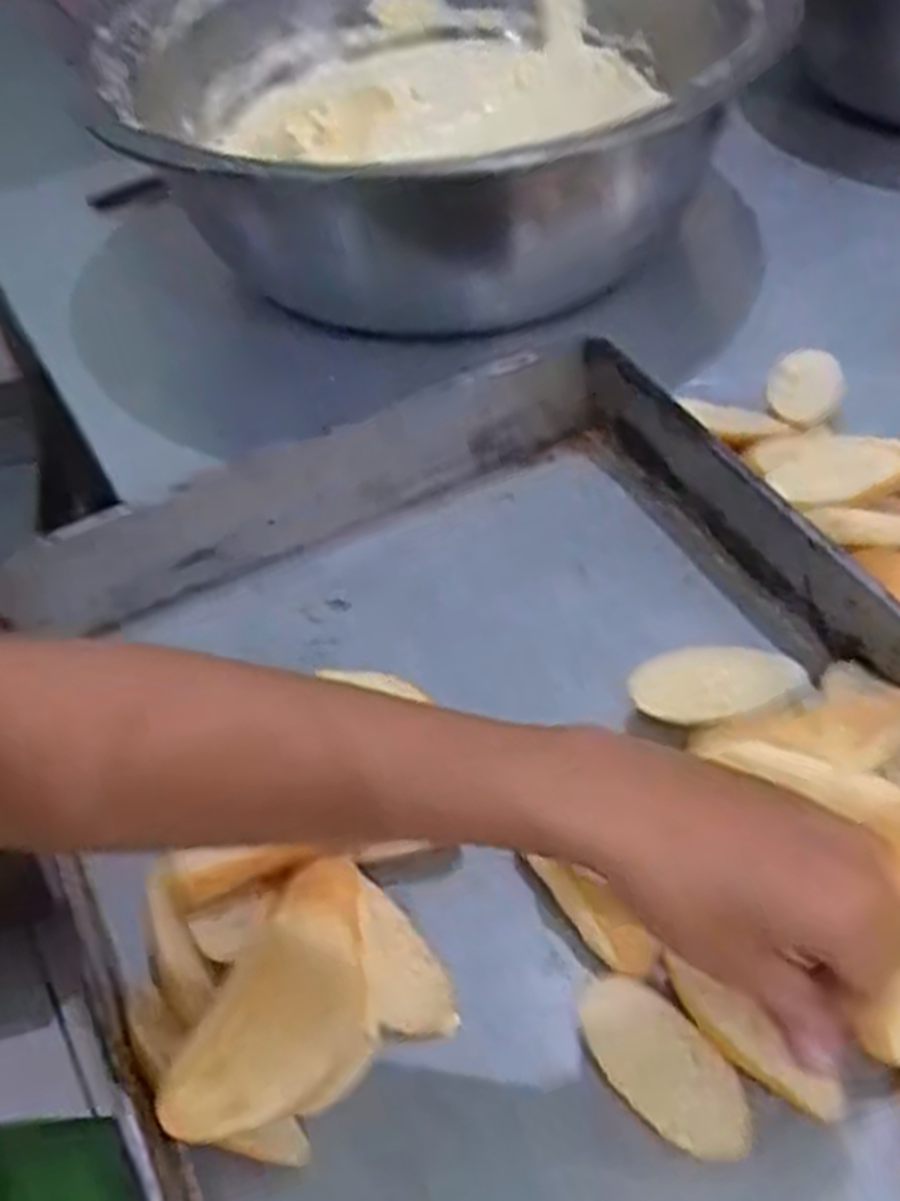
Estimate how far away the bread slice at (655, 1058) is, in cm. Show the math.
Edge pixels: (585, 988), (747, 1155)
Real size ≈ 8.6 cm
Apparent size = √((747 − 585)² + (1155 − 988)²) = 233 px
Focal length ≈ 1100 px
Distance from the camera = focal length × real size / apparent size = 1100 × 8.6 / 233 = 40.6 cm
